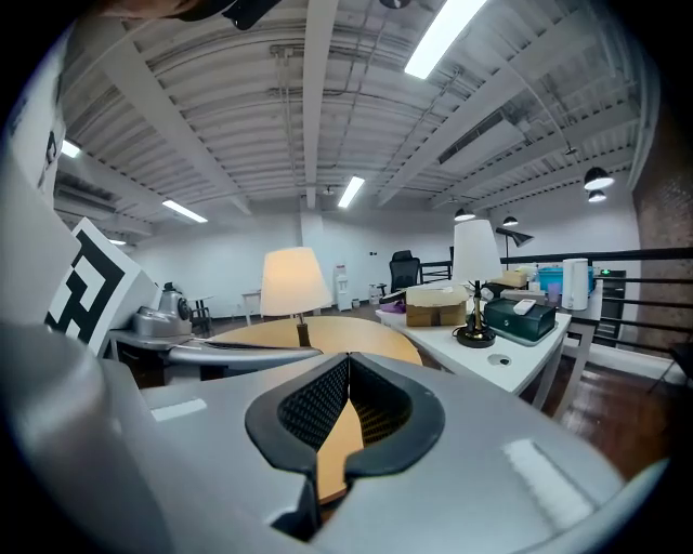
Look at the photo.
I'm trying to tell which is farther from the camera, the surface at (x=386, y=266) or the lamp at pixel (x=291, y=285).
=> the surface at (x=386, y=266)
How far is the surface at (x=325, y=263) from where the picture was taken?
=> 4.08m
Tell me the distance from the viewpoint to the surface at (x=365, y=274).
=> 4.40m
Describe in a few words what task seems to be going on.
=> Possibly reaching toward a table lamp
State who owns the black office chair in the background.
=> The photo can't show who owns the chair.
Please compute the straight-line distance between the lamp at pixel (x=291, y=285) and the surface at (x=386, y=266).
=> 4.31m
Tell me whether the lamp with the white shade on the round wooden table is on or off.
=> Switched on
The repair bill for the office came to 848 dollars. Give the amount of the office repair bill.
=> The office repair bill was 848 dollars.
